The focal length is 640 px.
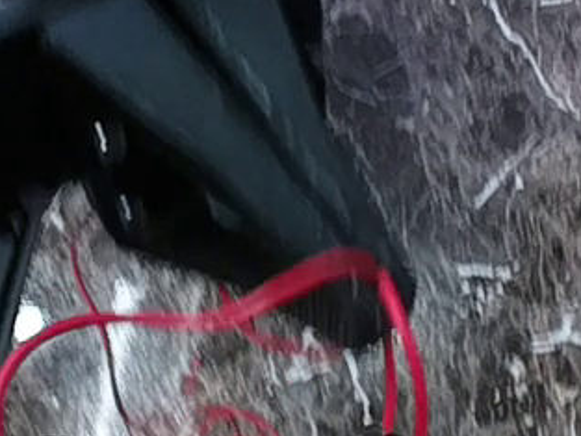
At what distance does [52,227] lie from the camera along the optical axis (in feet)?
1.488

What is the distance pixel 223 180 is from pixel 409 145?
39.1 centimetres

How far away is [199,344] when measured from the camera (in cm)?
39.8

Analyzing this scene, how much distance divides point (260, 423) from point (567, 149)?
305 millimetres

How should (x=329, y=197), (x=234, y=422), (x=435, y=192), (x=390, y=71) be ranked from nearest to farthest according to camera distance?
(x=329, y=197)
(x=234, y=422)
(x=435, y=192)
(x=390, y=71)

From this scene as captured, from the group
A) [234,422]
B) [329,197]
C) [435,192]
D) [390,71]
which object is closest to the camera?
[329,197]

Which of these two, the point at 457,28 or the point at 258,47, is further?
the point at 457,28

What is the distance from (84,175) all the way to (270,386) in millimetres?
268

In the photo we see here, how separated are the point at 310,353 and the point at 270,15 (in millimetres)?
301

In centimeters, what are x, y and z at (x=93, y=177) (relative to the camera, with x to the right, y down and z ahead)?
(-4.3, -0.9, 13.6)

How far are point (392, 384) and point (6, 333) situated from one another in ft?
0.844

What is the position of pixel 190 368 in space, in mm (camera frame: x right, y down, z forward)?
(-61, 95, 389)

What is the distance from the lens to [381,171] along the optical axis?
0.465 metres

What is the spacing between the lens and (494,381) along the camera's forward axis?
0.370m

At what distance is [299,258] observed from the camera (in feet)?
0.329

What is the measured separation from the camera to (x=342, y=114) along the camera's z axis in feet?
1.640

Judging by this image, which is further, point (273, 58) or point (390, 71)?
point (390, 71)

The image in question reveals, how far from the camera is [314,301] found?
0.104 m

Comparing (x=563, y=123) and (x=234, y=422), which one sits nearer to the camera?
(x=234, y=422)

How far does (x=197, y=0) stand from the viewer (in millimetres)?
113

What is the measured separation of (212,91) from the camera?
10.7 cm

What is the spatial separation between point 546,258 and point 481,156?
0.315 ft

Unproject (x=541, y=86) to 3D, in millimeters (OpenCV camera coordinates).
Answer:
(213, -106, 503)
